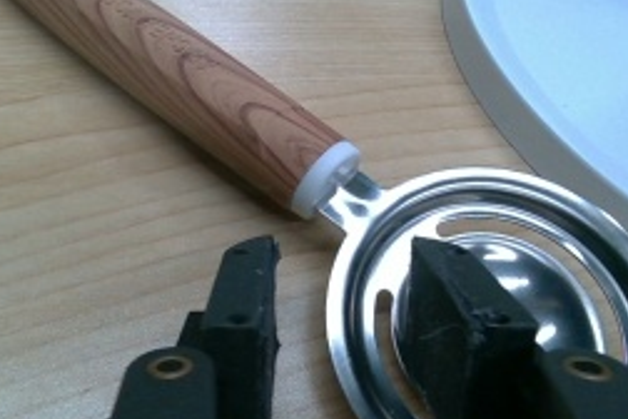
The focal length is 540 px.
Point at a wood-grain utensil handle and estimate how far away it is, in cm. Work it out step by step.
Position in the image: (158, 58)
Opposite edges: (149, 105), (201, 34)
Size in the image = √((201 - 149)² + (105 - 34)²) = 88 px
True size ≈ 2.0 cm
Depth = focal length · true size / size in the image = 540 · 2.0 / 88 = 12.3 cm
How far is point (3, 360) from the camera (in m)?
0.10
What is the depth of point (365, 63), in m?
0.16
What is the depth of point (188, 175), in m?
0.13
